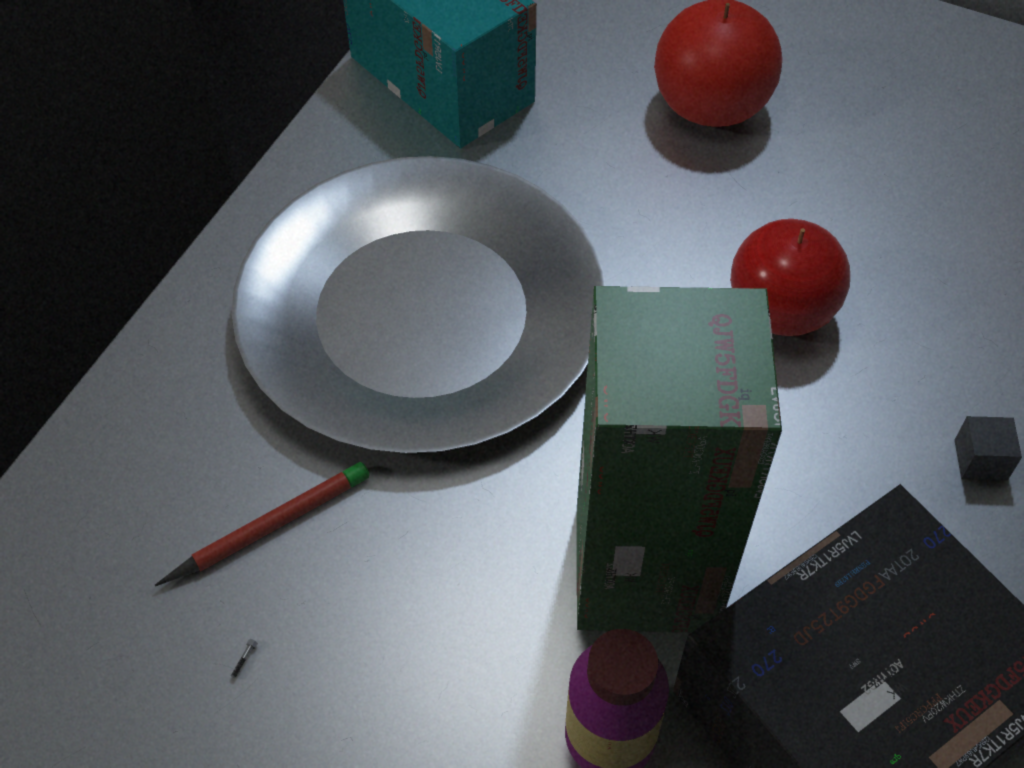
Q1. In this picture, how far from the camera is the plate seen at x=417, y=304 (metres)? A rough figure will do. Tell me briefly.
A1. It's roughly 0.78m from the lens.

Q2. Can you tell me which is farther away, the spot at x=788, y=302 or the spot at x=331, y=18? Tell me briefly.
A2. My answer is the spot at x=331, y=18.

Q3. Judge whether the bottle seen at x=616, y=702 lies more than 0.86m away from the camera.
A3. nope

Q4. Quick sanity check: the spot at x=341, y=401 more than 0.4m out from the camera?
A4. yep

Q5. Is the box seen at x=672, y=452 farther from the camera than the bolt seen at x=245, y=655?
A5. nope

